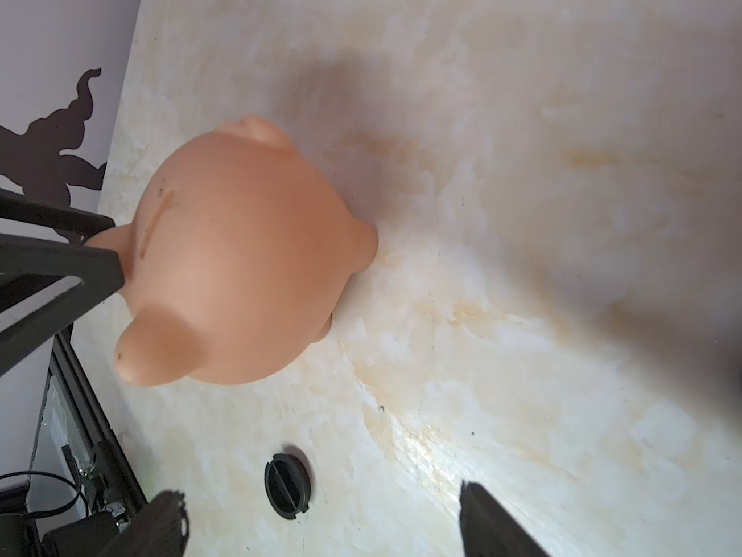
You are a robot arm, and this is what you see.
To touch the peach-pink pig, the robot must shift its gripper 30 millimetres left, 36 millimetres up and 72 millimetres forward.
The separation between the fingertips and the black plug measures 152 millimetres.
